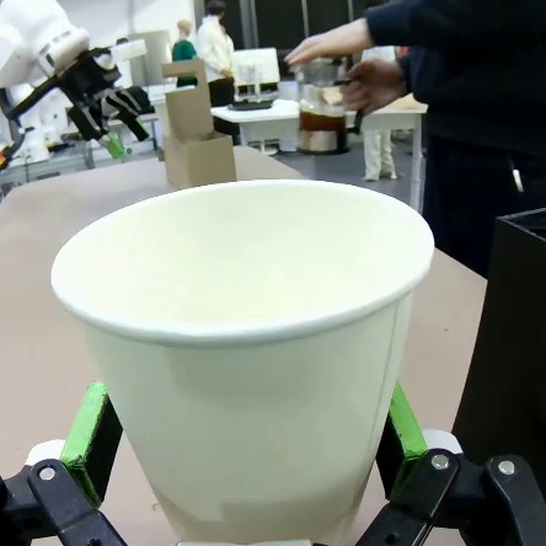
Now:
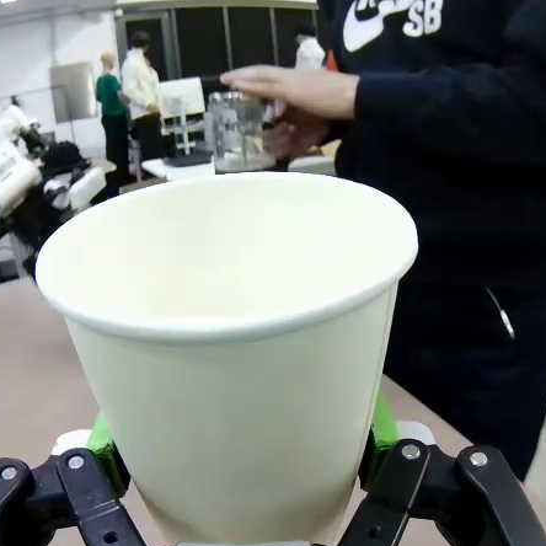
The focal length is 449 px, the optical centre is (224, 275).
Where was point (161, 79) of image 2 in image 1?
[237, 47]
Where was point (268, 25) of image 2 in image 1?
[345, 3]
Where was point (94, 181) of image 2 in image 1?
[135, 45]
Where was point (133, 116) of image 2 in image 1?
[207, 79]
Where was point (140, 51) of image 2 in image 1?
[216, 18]
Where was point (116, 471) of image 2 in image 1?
on the gripper
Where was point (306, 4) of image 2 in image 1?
out of view
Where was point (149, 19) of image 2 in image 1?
out of view
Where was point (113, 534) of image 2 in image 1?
on the gripper
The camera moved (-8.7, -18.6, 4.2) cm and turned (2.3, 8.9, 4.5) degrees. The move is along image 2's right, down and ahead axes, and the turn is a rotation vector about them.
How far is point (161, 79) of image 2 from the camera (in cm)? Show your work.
Match in image 1: (237, 47)
Lens distortion: too large to triangulate
Depth ≈ 609.3 cm
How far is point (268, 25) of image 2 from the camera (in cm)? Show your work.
Match in image 1: (345, 3)
Lens distortion: too large to triangulate
Depth ≈ 635.3 cm
